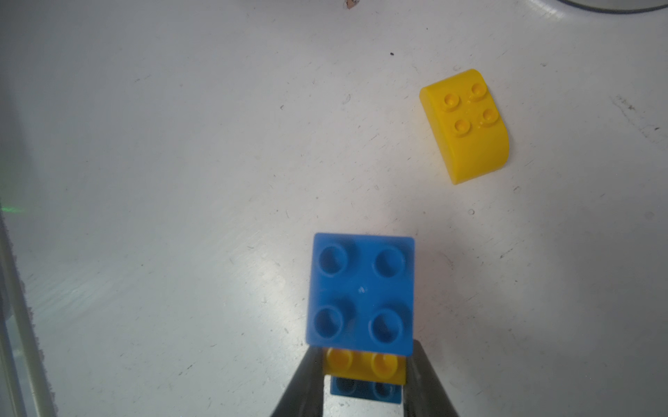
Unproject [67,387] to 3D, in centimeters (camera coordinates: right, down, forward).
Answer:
(-18.1, 10.6, 15.4)

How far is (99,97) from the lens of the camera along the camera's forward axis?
190 mm

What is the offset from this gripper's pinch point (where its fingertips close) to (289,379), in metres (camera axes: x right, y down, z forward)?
(-0.036, 0.039, 0.043)

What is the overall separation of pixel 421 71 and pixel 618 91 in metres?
0.12

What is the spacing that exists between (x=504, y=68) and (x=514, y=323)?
5.80 inches

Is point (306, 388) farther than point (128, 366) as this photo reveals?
No

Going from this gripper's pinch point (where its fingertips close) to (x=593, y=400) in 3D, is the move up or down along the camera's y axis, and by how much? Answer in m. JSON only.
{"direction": "down", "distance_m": 0.037}

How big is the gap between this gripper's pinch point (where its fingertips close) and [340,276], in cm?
4.2

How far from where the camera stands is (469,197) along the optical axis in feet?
0.46

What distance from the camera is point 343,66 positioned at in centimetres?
16.7

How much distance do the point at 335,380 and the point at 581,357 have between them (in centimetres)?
13.1

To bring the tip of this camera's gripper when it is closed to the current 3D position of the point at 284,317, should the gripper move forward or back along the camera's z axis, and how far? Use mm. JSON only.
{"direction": "forward", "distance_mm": 49}

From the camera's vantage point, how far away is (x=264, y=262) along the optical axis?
0.15 m

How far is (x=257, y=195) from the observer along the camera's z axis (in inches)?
6.26

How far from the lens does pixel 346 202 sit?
150 mm

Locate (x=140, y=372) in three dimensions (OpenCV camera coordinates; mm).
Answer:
(-129, 94, 149)

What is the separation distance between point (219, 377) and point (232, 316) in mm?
34

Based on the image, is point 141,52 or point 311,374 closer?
point 311,374

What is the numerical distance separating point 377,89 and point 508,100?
83 millimetres

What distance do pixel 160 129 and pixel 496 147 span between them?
0.23 metres

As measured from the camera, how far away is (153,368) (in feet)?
0.49

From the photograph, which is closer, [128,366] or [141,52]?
[128,366]

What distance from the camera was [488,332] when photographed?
5.04 inches

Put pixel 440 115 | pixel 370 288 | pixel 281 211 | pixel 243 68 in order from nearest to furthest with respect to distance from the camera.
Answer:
pixel 370 288 → pixel 440 115 → pixel 281 211 → pixel 243 68

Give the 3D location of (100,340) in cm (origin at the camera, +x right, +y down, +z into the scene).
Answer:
(-16.2, 7.8, 15.6)

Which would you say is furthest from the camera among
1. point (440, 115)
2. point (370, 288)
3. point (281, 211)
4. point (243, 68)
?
point (243, 68)

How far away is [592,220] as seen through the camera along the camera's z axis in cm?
13.1
